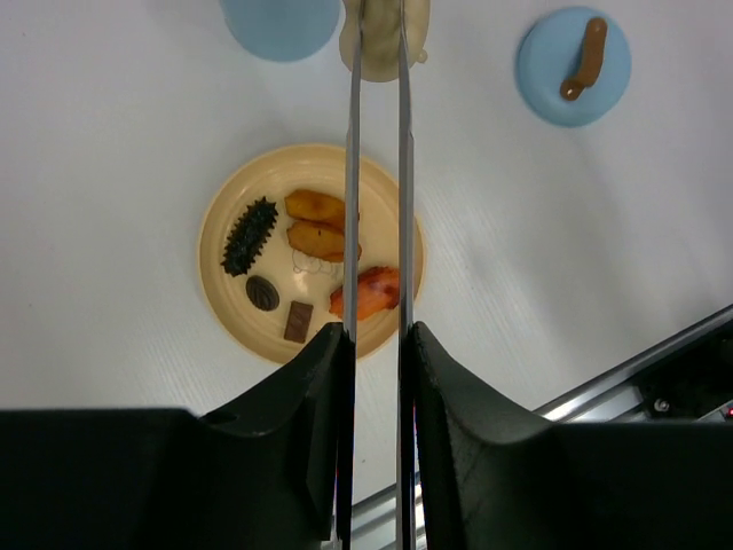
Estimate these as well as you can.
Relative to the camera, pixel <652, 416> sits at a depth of 44 cm.
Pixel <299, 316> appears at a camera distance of 40 cm.
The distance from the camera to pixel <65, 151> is 39 cm.
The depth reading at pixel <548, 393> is 44 cm.
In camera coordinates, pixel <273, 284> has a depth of 41 cm.
